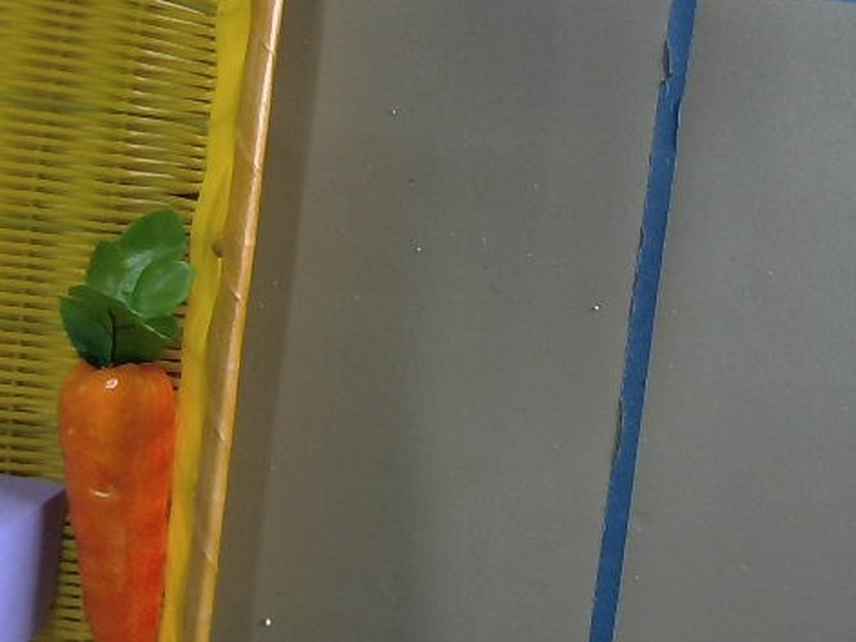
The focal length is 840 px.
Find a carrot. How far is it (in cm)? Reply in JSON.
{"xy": [116, 398], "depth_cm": 30.8}
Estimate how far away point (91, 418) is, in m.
0.307
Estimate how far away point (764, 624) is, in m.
0.355
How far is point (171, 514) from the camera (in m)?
0.319
